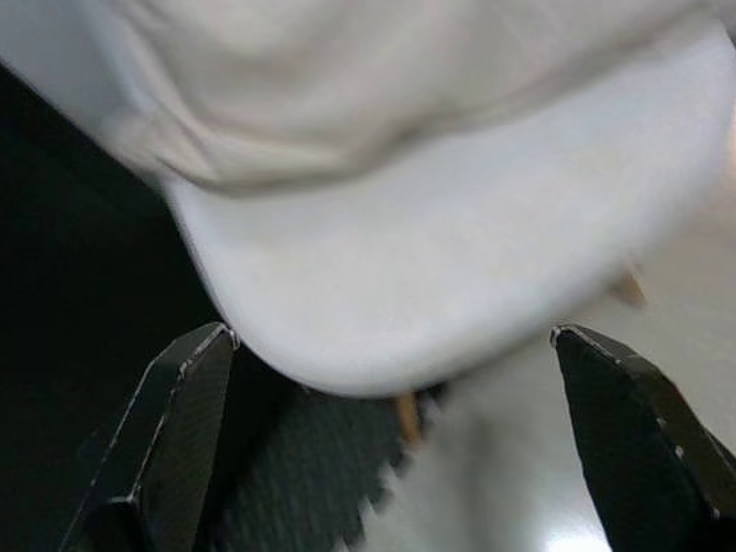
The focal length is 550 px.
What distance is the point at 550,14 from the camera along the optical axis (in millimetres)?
349

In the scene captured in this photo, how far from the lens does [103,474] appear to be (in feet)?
0.22

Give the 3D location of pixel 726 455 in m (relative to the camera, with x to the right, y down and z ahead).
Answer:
(0.048, 0.024, 0.073)

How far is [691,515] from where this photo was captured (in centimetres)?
6.9

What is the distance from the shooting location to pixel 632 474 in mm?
81

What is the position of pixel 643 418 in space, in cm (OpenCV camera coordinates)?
(4.0, 2.1, 8.0)

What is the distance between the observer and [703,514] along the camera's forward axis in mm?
67

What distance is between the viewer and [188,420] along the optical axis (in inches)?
3.26

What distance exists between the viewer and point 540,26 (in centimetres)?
35.0

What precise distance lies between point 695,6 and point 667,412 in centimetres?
38.8

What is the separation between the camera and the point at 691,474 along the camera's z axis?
0.229 feet

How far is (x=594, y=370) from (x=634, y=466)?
0.02 meters

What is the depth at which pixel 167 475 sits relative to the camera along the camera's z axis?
0.242 ft

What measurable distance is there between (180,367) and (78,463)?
0.065 ft

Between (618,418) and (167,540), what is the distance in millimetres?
70

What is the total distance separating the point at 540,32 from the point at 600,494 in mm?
334

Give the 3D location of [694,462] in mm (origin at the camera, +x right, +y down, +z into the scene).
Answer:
(43, 24, 71)
